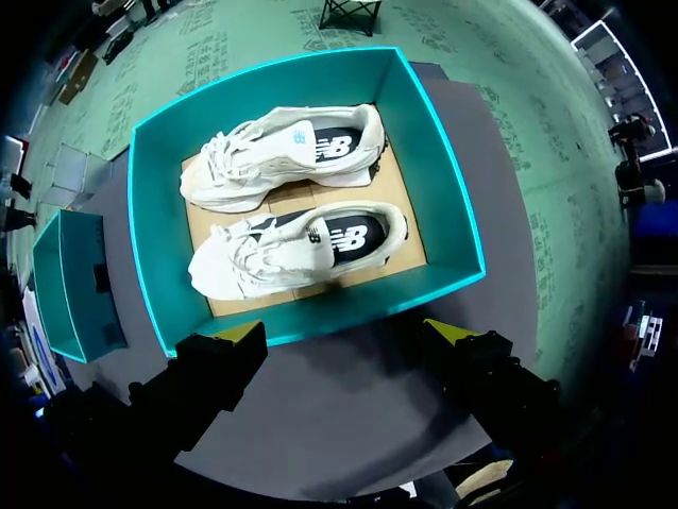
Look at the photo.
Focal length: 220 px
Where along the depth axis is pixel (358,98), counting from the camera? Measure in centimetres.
Approximately 29.6 cm.
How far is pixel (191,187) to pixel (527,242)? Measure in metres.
Approximately 0.619 m.
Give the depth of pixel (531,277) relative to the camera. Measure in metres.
Approximately 0.364 m.
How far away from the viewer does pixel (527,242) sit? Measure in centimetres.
Approximately 36.1 cm.
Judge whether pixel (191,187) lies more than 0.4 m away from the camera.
No.
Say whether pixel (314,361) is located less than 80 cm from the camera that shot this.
Yes.
